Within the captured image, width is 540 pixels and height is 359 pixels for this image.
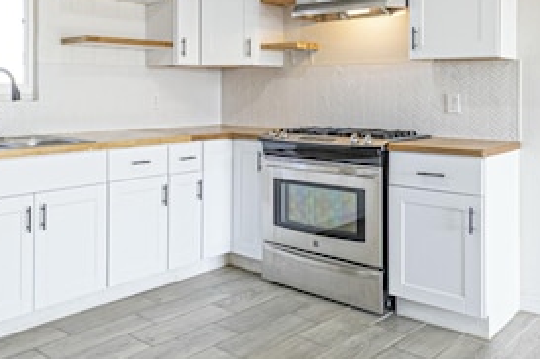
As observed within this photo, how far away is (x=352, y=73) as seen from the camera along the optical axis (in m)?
4.26

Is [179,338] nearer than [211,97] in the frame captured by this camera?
Yes

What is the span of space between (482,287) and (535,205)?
2.21 feet

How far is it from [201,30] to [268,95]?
31.9 inches

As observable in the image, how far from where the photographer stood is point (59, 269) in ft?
10.2

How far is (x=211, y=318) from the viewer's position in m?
3.41

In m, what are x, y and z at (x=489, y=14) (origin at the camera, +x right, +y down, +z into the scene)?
(1.14, -0.89, 3.39)

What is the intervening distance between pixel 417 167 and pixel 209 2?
182 centimetres

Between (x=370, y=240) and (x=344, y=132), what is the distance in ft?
2.41

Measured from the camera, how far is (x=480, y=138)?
380 cm

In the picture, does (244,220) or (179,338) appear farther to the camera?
(244,220)

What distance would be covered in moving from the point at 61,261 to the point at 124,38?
1695mm

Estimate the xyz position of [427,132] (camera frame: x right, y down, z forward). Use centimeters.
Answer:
(94, -31, 400)

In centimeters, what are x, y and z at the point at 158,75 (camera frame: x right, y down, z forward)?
(-83, -77, 440)

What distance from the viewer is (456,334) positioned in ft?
11.3

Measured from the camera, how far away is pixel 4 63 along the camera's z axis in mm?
3443

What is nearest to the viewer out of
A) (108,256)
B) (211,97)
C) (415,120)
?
(108,256)

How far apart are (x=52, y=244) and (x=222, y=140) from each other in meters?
1.44

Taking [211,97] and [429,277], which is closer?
[429,277]

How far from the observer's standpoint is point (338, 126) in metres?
4.34

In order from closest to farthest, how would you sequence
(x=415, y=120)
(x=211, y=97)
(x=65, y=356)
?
1. (x=65, y=356)
2. (x=415, y=120)
3. (x=211, y=97)

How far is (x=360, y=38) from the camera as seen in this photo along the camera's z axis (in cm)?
420

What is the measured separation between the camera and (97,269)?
3.33 meters
